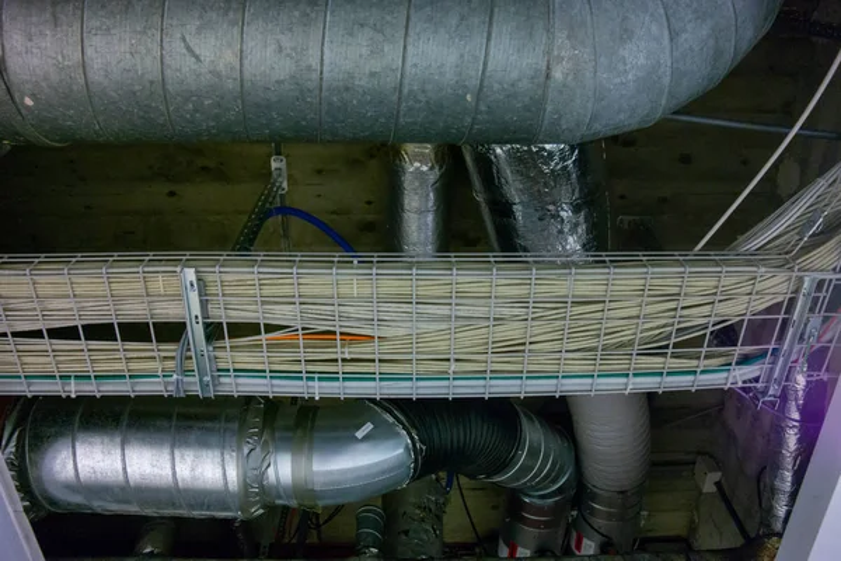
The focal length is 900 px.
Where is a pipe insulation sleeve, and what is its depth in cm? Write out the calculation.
Position in the image: (419, 198)
Endpoints: (416, 254), (421, 145)
Apparent size = √((421 − 416)² + (254 − 145)²) = 109 px
Physical size ≈ 29.4 cm
Depth = focal length × physical size ÷ apparent size = 900 × 29.4 ÷ 109 = 242.8 cm
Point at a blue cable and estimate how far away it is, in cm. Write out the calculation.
Position in the image: (311, 222)
Endpoints: (271, 208), (355, 250)
Apparent size = √((355 − 271)² + (250 − 208)²) = 94 px
Physical size ≈ 25.9 cm
Depth = focal length × physical size ÷ apparent size = 900 × 25.9 ÷ 94 = 248.0 cm
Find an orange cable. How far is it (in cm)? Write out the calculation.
Position in the image: (318, 337)
Endpoints: (267, 337), (373, 338)
Apparent size = √((373 − 267)² + (338 − 337)²) = 106 px
Physical size ≈ 23.0 cm
Depth = focal length × physical size ÷ apparent size = 900 × 23.0 ÷ 106 = 195.3 cm
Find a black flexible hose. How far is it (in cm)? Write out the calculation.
Position in the image: (460, 435)
Endpoints: (384, 404), (517, 442)
Apparent size = √((517 − 384)² + (442 − 404)²) = 138 px
Physical size ≈ 38.4 cm
Depth = focal length × physical size ÷ apparent size = 900 × 38.4 ÷ 138 = 250.4 cm
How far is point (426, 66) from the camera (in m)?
1.801
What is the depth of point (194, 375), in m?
1.988
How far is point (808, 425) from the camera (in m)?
2.397
